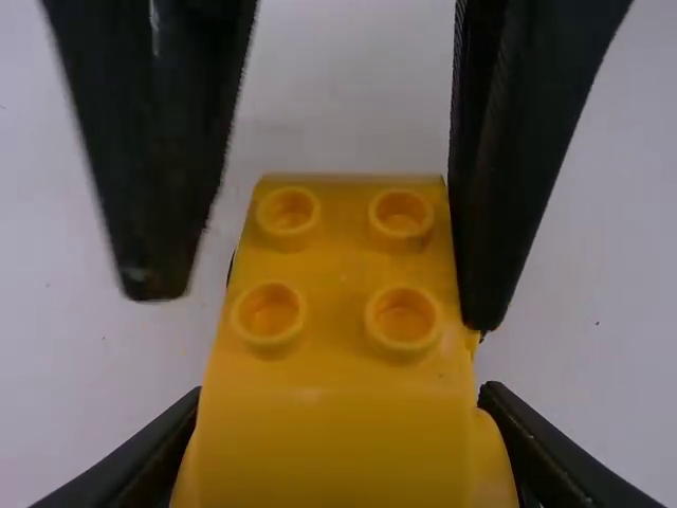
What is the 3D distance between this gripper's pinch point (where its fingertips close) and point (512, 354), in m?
0.046

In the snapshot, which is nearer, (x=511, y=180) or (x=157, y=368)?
(x=511, y=180)

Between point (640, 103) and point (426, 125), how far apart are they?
0.088 metres

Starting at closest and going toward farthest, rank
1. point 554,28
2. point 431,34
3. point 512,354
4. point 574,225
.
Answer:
point 554,28 < point 512,354 < point 574,225 < point 431,34

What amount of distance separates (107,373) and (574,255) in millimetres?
139

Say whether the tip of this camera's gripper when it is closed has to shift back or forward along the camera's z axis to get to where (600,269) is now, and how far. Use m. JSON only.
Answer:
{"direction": "forward", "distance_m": 0.027}

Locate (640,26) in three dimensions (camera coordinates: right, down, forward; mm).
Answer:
(142, -112, 199)

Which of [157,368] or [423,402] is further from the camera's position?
[157,368]

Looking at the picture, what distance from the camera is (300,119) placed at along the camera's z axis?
0.169 metres

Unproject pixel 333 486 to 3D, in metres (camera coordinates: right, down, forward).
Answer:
(-0.002, 0.025, 0.045)

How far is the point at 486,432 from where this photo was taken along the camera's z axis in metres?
0.061

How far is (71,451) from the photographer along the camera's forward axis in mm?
99

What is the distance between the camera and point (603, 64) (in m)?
0.183

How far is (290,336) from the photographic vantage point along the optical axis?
47 mm

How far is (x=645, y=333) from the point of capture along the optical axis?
0.362ft

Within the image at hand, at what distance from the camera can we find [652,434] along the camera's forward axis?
0.096 m

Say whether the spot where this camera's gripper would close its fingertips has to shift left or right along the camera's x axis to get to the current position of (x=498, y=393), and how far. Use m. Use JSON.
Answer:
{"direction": "right", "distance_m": 0.028}

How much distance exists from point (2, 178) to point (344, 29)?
165 millimetres

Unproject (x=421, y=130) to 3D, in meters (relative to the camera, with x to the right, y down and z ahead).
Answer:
(0.029, -0.050, 0.161)

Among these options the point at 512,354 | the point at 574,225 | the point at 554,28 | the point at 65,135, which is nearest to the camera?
the point at 554,28

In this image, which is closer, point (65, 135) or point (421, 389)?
point (421, 389)

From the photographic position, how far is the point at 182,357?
0.112m

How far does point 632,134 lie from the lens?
15.6 centimetres

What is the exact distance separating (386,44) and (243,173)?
0.339ft

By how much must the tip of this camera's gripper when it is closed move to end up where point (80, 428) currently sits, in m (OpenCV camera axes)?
(-0.067, 0.008, 0.007)

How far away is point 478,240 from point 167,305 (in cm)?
10.1

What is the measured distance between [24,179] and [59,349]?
0.264ft
